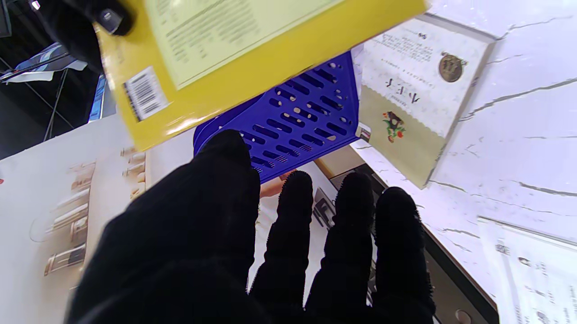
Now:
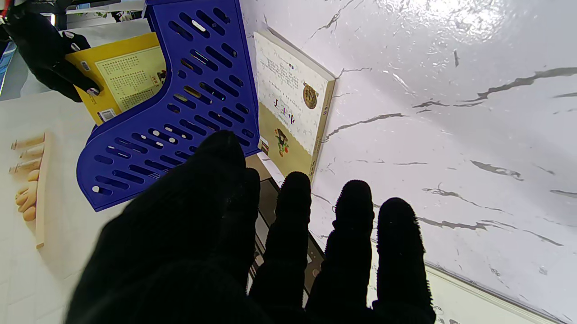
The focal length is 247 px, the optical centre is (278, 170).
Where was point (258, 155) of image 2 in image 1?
[353, 143]
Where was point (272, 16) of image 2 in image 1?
out of view
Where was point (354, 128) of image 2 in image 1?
[523, 98]
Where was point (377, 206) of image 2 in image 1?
[555, 191]
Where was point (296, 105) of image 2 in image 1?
[424, 80]
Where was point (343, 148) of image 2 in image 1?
[499, 124]
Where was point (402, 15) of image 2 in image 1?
out of view
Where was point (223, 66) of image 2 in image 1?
hidden
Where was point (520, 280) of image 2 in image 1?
out of view
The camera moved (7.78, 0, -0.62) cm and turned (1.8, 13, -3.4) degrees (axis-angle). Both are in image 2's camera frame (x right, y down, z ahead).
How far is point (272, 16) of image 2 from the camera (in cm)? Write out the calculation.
Match in image 1: out of view, so can't triangulate
Depth ~ 29.8 cm
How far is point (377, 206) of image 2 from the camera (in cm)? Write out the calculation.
Match in image 1: (555, 191)
Lens distortion: too large to triangulate
Depth ~ 25.3 cm
